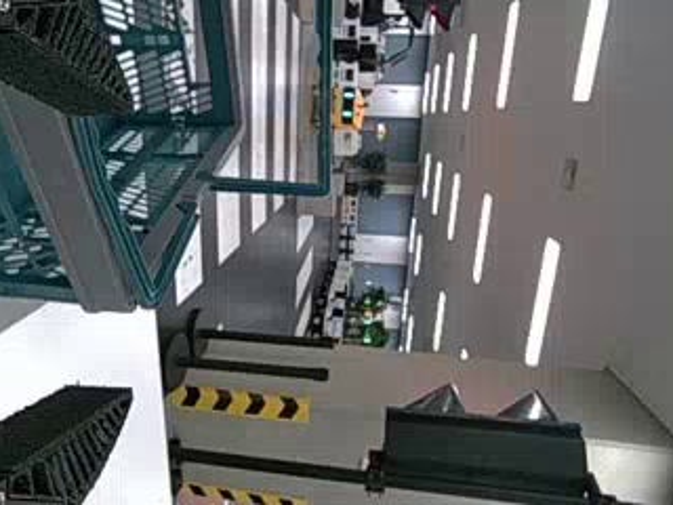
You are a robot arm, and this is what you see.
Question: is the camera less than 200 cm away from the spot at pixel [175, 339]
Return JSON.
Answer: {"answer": false}

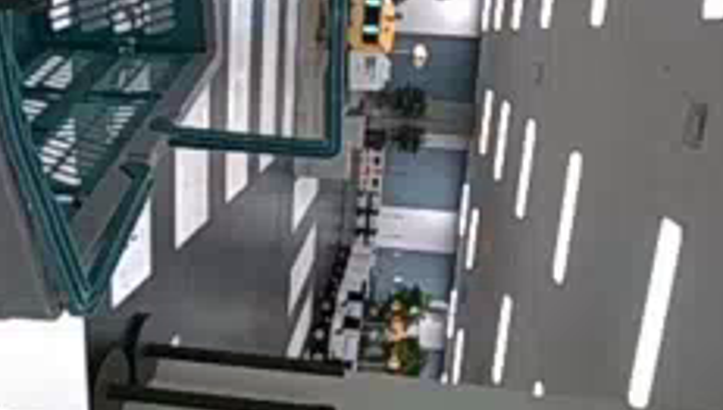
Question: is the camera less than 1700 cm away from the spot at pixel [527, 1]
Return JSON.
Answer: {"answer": true}

